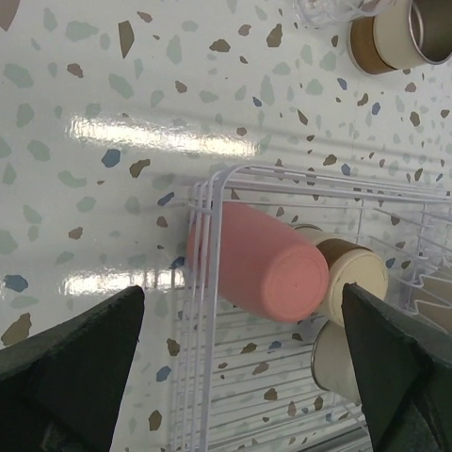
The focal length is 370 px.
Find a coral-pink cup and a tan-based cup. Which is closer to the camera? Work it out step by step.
Coral-pink cup: at (273, 273), depth ≈ 22.0 cm
Tan-based cup: at (411, 42), depth ≈ 31.9 cm
Depths: 22.0 < 31.9
Closer: coral-pink cup
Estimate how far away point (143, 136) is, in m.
0.29
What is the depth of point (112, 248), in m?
0.29
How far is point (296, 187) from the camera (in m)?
0.38
